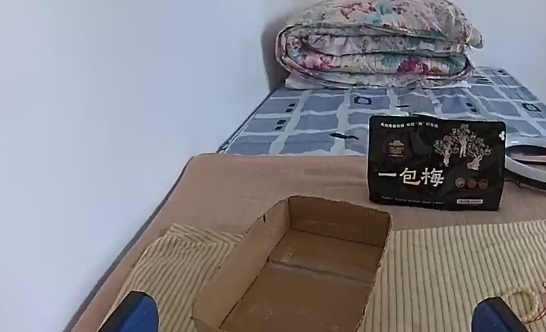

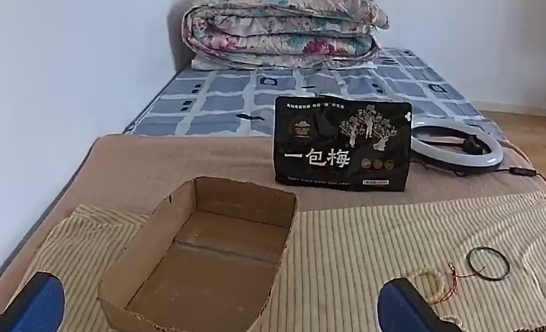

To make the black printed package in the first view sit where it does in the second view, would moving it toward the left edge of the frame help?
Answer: yes
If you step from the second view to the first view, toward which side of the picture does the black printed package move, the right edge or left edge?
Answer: right edge
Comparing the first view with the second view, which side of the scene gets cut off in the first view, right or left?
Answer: right
